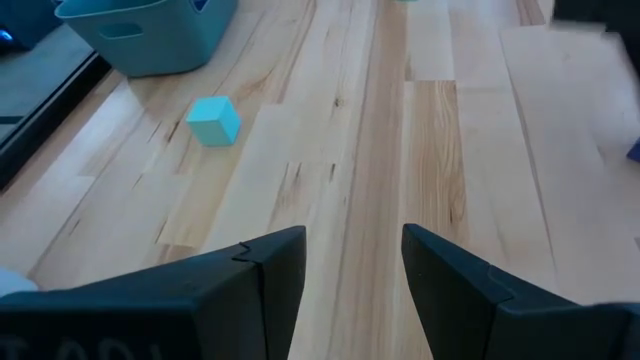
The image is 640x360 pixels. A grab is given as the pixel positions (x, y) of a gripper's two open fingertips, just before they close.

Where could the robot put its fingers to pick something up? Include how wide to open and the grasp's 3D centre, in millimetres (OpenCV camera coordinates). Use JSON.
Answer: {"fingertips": [[185, 136], [246, 133]], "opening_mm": 57, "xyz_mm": [-93, -42, 281]}

